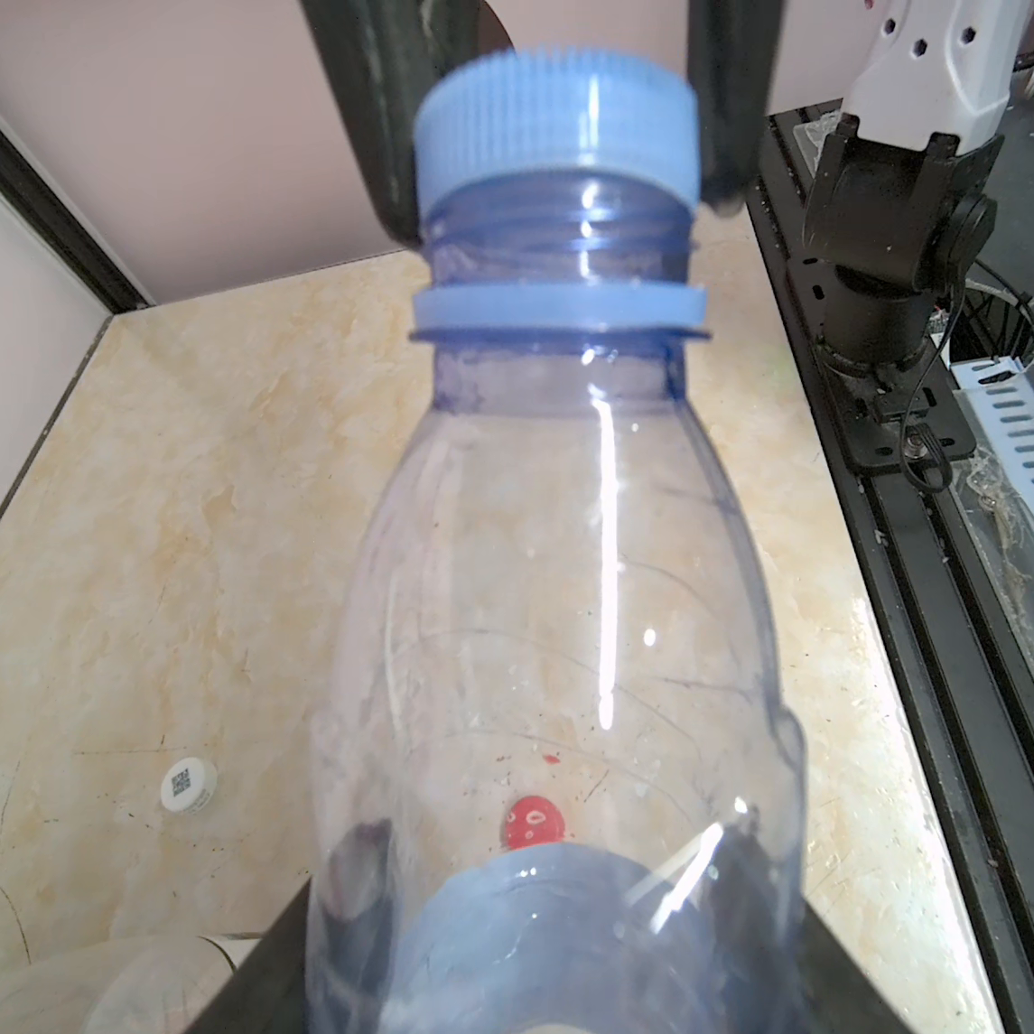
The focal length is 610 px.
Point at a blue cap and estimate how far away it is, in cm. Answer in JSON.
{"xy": [590, 107], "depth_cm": 5.6}
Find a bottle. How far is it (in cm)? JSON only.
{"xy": [560, 742], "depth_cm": 5.8}
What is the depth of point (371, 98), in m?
0.06
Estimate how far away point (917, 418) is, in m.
0.38
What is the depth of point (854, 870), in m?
0.28
